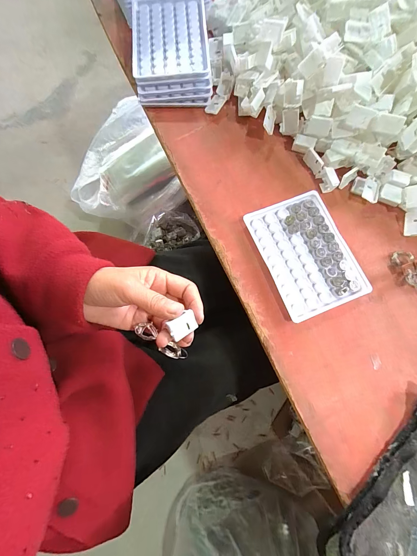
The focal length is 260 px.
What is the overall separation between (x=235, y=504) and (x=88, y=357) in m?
0.578

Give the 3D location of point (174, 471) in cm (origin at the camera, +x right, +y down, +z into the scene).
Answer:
(-9.3, 52.3, 71.1)

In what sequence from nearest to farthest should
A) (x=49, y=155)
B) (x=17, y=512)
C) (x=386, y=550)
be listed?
(x=17, y=512) → (x=386, y=550) → (x=49, y=155)

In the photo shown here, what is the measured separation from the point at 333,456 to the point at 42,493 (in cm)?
24.3

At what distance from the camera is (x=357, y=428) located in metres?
0.251

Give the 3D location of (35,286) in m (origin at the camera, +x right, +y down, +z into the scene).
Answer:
(-0.164, 0.008, 0.244)

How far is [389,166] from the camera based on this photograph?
0.969 feet

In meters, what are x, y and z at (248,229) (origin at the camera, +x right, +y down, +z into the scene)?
(0.046, -0.056, 0.297)

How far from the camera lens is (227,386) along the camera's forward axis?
33.7cm

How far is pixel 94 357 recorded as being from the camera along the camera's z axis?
30.7 centimetres

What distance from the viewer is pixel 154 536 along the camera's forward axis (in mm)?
663

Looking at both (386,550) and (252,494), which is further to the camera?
(252,494)

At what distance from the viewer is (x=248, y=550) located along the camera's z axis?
1.753 feet

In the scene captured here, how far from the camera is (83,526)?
29.2 centimetres

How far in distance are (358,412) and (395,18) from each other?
41.4cm

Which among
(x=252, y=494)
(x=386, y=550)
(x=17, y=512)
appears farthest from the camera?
(x=252, y=494)

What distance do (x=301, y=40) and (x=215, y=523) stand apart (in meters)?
0.888

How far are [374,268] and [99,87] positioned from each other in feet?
3.934

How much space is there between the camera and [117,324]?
0.280 meters

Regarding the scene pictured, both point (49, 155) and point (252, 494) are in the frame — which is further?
point (49, 155)

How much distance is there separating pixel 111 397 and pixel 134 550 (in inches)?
25.30

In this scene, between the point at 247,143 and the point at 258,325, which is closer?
the point at 258,325

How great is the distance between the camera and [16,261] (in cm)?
24.2
